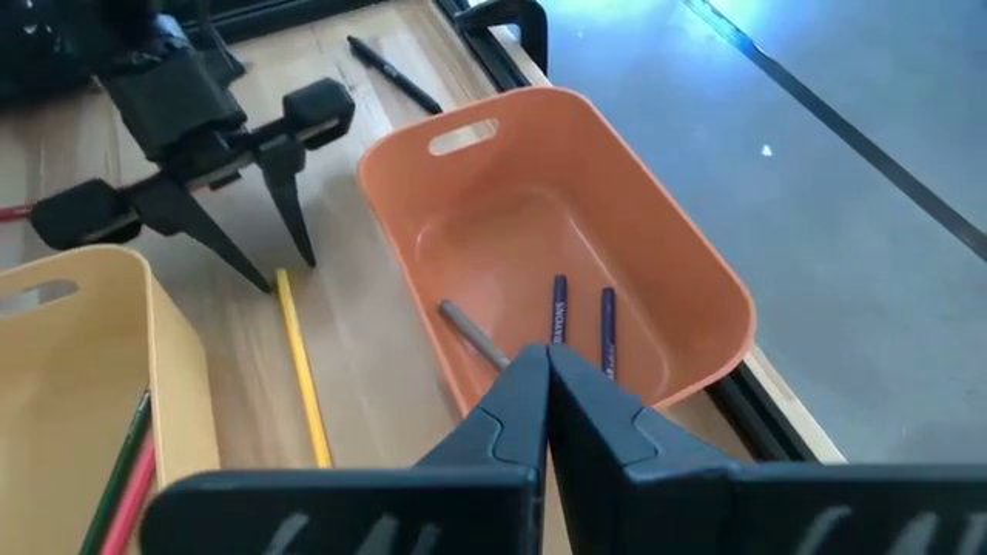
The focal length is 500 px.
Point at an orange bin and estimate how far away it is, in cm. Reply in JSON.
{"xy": [679, 262], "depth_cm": 26.7}
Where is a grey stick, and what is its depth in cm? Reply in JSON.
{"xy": [471, 335], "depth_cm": 30.7}
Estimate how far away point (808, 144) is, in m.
1.515
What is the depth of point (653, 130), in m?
1.555
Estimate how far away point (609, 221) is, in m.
0.317
